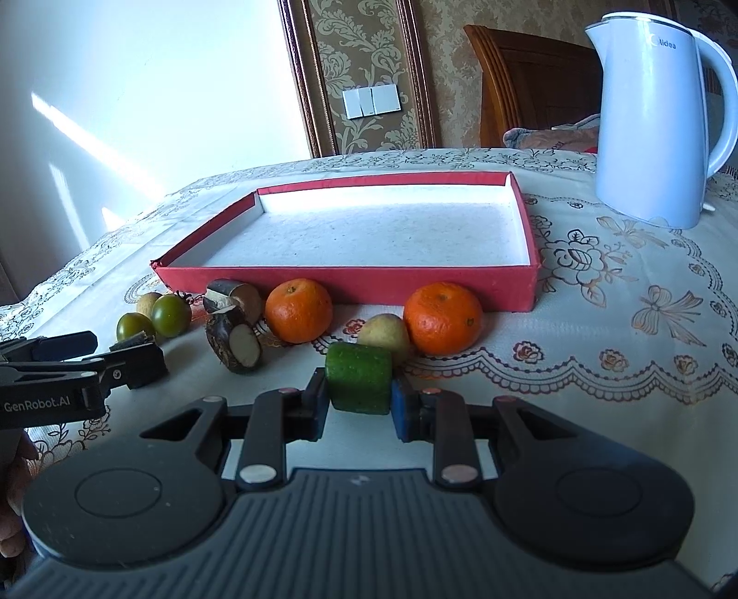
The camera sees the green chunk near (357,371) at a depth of 0.132 metres.
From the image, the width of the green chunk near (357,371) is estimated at 0.026 metres.
